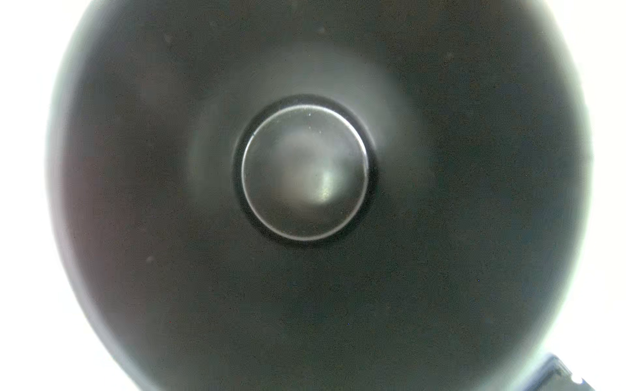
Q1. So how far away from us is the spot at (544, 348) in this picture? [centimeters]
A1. ~5.6 centimeters

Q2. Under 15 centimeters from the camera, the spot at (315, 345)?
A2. yep

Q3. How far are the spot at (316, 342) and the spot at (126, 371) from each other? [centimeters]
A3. ~6.5 centimeters

